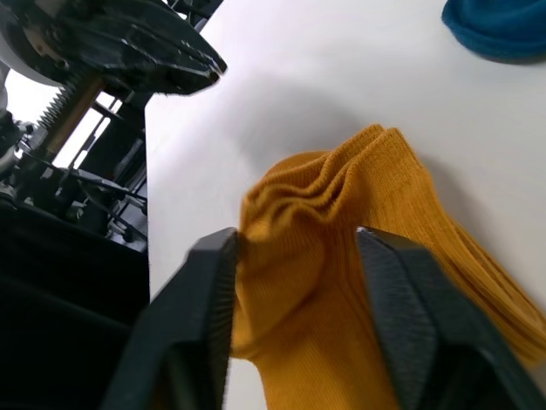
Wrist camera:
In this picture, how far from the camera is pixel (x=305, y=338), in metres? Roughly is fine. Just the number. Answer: 0.11
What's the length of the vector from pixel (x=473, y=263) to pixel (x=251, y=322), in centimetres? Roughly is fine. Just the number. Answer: 7
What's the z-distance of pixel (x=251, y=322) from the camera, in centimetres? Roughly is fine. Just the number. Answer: 11
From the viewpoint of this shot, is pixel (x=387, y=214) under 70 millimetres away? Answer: Nope
